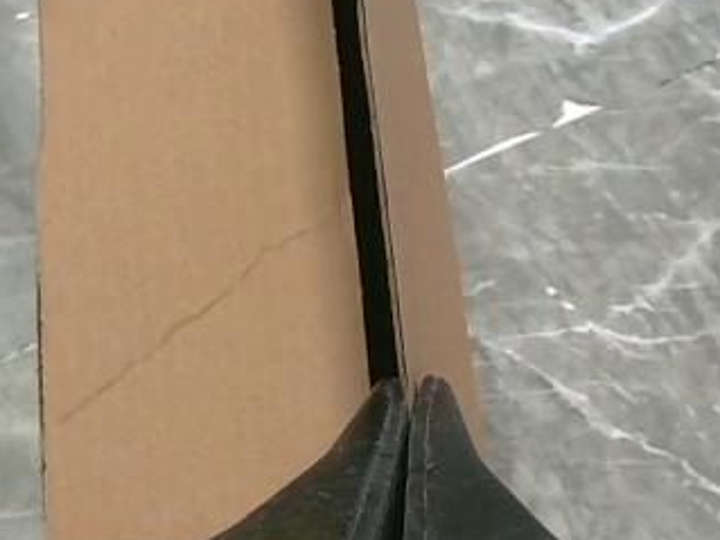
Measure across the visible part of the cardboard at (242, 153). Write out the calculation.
Real size ≈ 7.6 cm
Opposite edges: (40, 181), (434, 128)
Size in the image = √((434 − 40)² + (181 − 128)²) = 398 px
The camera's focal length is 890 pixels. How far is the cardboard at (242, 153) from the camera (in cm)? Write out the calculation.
Distance from the camera = focal length × real size ÷ size in the image = 890 × 7.6 ÷ 398 = 17.0 cm
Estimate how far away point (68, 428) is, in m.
0.161
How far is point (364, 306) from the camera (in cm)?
17.4
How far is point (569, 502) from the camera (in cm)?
38.5
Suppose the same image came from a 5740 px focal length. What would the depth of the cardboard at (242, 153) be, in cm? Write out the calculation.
Distance from the camera = focal length × real size ÷ size in the image = 5740 × 7.6 ÷ 398 = 109.6 cm
